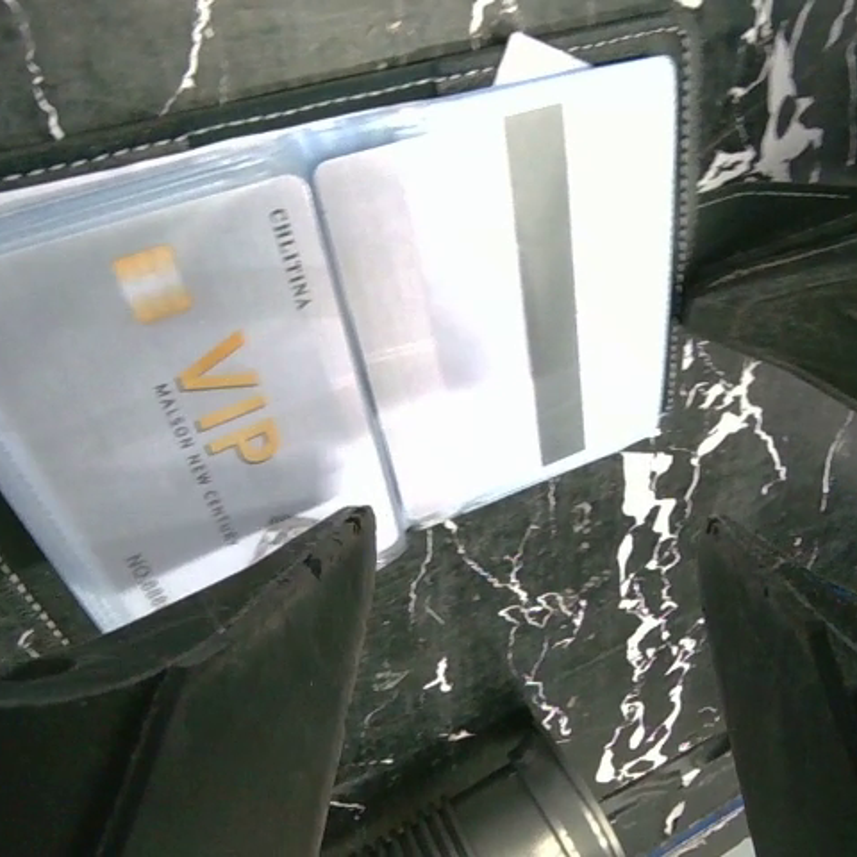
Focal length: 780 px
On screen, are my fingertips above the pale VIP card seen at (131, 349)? No.
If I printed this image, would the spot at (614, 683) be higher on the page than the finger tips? No.
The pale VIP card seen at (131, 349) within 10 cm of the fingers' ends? Yes.
